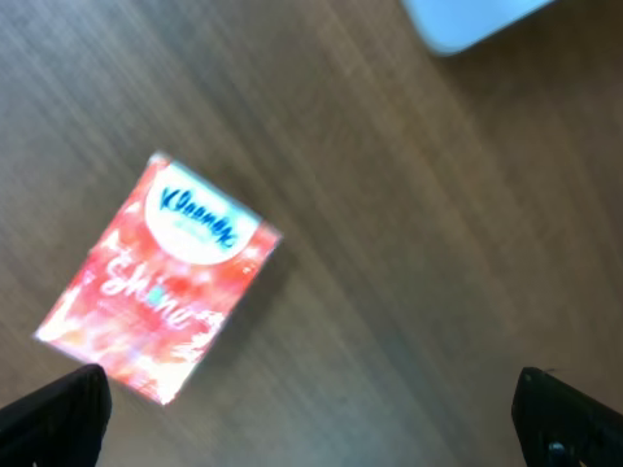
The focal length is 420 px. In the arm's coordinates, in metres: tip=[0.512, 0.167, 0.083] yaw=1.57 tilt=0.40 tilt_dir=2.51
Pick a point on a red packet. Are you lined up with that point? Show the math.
Red packet: pixel (178, 254)
Going straight down, the gripper lands at: (261, 290)
Error right in the image ≈ -0.032 m
Error up in the image ≈ 0.022 m
Image right, in the arm's axes = (cos(yaw), sin(yaw)) = (cos(1.57), sin(1.57)) = (0.001, 1.000)
Image up, in the arm's axes = (-sin(yaw), cos(yaw)) = (-1.000, 0.001)
Move = error right * image right + error up * image up = -0.032 * (0.001, 1.000) + 0.022 * (-1.000, 0.001) = (-0.022, -0.032) m
Target = tip + move = (0.512, 0.167) + (-0.022, -0.032) = (0.490, 0.135) m
Distance to move = sqrt((-0.022)^2 + (-0.032)^2) = 0.039 m
Lined up (within 0.02 m)? 0.039 >= 0.02, so no
